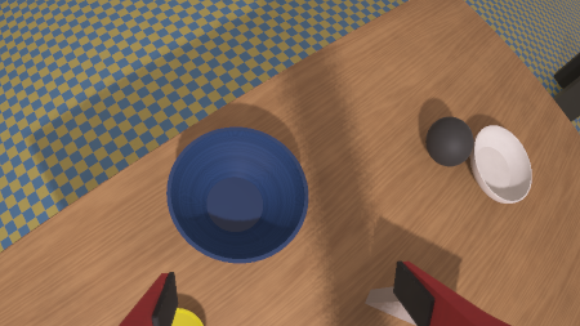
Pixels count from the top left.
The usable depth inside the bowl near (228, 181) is 49 millimetres.
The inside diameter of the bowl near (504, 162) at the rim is 114 millimetres.
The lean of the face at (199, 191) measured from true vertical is 40°.
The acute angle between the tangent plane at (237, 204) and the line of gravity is 90°.
